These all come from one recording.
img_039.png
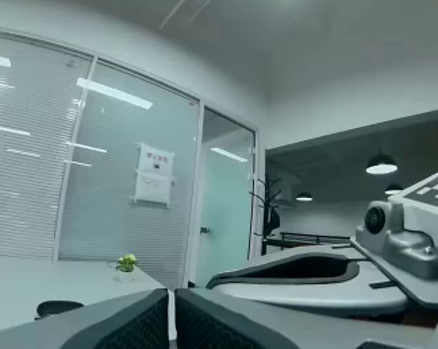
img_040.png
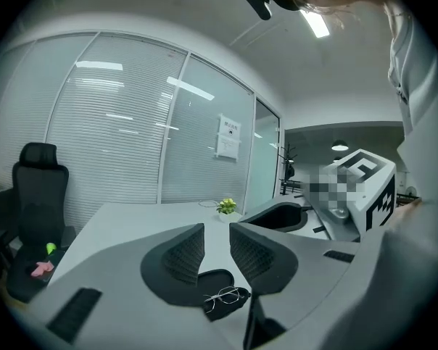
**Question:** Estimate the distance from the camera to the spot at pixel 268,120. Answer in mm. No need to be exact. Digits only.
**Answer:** 1763

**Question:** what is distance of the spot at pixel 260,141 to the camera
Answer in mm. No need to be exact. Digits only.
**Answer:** 1638

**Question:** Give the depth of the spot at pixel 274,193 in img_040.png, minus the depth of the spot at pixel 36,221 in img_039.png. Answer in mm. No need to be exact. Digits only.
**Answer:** 1099

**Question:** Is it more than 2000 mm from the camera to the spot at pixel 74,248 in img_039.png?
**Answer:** No

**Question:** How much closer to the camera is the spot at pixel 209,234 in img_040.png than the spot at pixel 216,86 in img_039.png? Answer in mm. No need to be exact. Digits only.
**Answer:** 1734

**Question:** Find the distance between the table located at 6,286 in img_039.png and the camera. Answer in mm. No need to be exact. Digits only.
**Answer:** 449

